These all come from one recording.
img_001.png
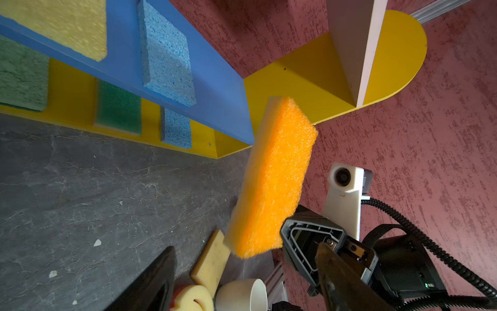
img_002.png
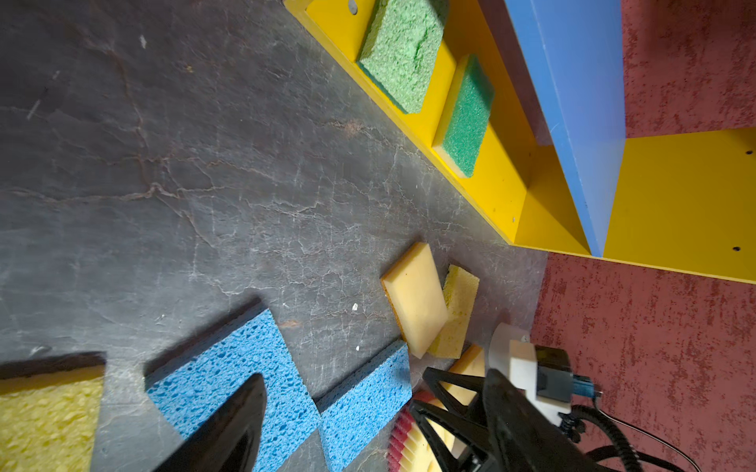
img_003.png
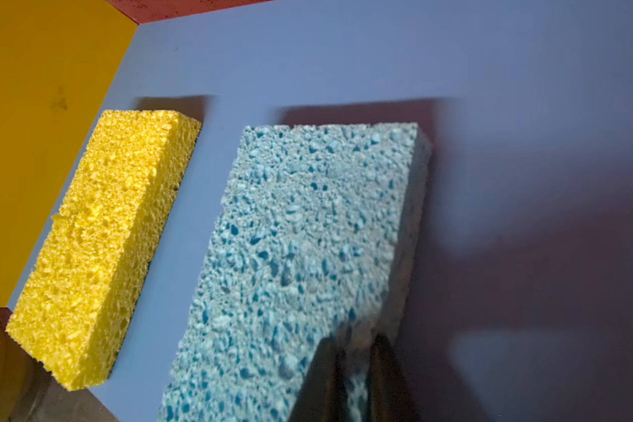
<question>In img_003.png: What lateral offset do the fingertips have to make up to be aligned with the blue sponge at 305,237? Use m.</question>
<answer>left: 0.012 m</answer>
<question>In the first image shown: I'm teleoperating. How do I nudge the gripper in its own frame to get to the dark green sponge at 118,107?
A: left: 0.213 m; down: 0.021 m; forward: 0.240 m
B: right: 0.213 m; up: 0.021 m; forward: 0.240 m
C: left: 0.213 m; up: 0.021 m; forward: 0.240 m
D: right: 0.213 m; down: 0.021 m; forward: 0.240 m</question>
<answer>C</answer>
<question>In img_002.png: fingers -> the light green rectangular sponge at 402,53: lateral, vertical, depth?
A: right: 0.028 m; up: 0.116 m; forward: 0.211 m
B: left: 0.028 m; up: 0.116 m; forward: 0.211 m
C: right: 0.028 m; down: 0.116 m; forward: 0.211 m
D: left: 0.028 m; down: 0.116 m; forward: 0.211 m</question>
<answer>A</answer>
